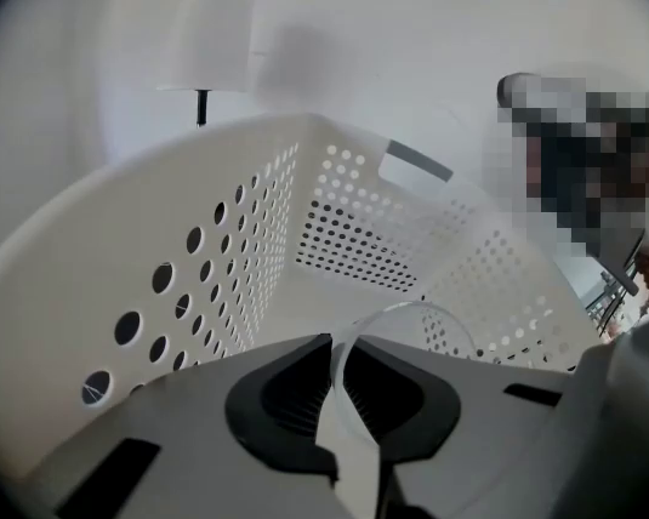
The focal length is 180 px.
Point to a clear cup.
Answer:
(416, 308)

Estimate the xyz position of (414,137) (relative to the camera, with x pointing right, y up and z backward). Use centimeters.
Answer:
(19.6, 26.7, -32.4)

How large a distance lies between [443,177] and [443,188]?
0.042 feet

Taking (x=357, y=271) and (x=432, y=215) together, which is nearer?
(x=432, y=215)

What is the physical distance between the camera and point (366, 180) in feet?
0.598

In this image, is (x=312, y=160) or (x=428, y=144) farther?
(x=428, y=144)

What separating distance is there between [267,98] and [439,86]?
1.222 feet

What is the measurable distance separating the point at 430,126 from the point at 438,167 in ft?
0.845

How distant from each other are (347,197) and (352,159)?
0.143 feet

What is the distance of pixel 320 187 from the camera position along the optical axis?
0.648 ft

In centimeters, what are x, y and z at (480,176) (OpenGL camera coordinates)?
(39.4, 20.3, -34.2)

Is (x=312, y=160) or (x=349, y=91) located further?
(x=349, y=91)

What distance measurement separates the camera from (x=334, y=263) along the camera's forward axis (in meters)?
0.271

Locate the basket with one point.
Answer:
(227, 235)

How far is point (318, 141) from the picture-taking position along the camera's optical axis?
16.1 cm

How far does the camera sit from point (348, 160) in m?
0.171

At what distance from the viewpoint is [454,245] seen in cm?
21.1

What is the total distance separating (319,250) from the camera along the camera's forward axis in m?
0.258

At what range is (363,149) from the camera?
160mm
